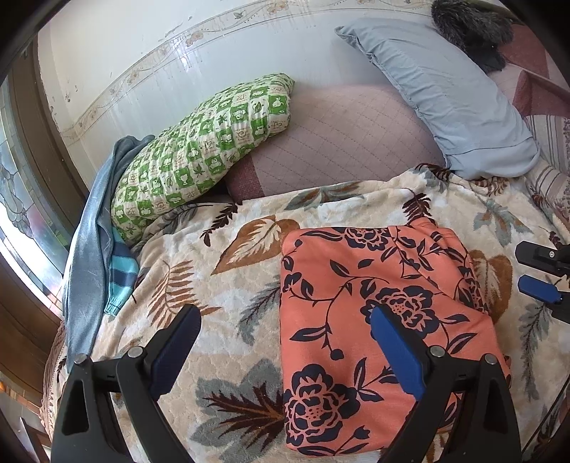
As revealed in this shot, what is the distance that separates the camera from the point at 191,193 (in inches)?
17.33

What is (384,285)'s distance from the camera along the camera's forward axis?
213mm

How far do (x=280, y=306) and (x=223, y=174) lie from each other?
13.15 inches

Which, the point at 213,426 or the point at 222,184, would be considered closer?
the point at 213,426

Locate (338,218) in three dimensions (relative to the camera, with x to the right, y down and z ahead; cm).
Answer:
(9.5, -4.7, 37.6)

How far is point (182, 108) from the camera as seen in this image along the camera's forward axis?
0.636 meters

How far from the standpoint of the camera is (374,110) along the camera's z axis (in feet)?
1.320

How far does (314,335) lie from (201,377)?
0.540ft

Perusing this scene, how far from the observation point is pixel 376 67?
50.3 centimetres

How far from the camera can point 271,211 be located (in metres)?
0.430

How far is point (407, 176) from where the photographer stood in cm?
38.0

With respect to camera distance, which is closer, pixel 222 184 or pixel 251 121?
pixel 251 121

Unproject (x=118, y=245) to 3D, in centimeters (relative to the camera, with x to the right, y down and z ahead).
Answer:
(-39.2, 0.1, 40.8)

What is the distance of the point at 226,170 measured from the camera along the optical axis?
0.443 m

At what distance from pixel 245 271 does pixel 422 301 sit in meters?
0.260

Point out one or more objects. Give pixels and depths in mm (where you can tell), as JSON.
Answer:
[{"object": "green checked pillow", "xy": [200, 153], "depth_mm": 393}, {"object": "cream leaf-patterned blanket", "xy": [221, 285], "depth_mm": 341}, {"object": "light blue pillow", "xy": [449, 93]}, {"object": "pink quilted cushion", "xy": [349, 139], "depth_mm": 424}]

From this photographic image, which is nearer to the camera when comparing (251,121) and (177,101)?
(251,121)

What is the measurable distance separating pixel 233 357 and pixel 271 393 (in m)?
0.069
